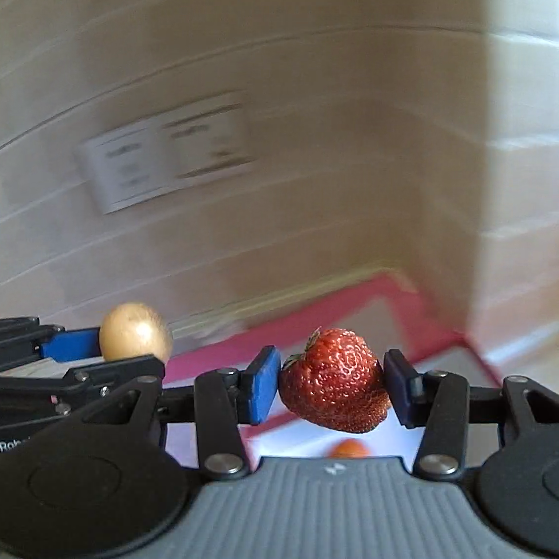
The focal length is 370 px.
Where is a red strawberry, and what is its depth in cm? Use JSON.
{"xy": [334, 380], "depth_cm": 12.3}
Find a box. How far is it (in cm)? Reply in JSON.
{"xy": [381, 298], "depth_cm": 43.4}
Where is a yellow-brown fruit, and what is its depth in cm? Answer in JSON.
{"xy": [134, 333], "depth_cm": 16.2}
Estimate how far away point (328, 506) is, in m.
0.05
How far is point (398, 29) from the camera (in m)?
0.27
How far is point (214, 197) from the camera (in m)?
0.37
